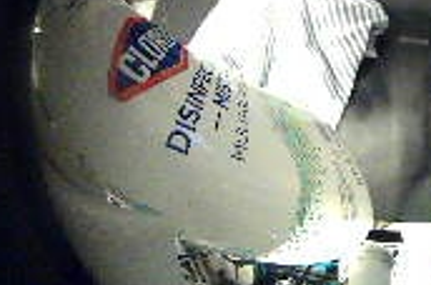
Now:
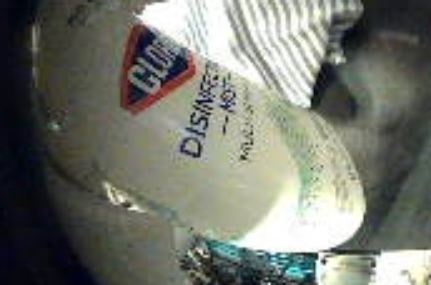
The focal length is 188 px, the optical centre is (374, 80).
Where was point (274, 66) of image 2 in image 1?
[327, 63]
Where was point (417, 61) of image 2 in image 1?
[427, 56]
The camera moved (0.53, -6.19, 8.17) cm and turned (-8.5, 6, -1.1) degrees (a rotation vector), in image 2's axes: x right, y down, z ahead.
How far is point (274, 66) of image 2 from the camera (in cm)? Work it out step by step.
Match in image 1: (327, 63)
Lens distortion: too large to triangulate
Depth ≈ 18.0 cm
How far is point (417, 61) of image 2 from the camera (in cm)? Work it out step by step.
Match in image 1: (427, 56)
Lens distortion: small
Corrected for the turn = (427, 56) rotated by (8.5, -6, 1.1) degrees = (408, 29)
Parallax in y = 29 − 61 = -32 px
Pixels from centre = 29 − 80 = -51 px
Depth = (focal length × move down − pixels from centre × move ahead) / parallax = (188 × (-6.19) − (-51) × 8.17) / (-32) = (-1163.72 − (-416.67)) / (-32) = -747.05 / (-32) = 23.3 cm
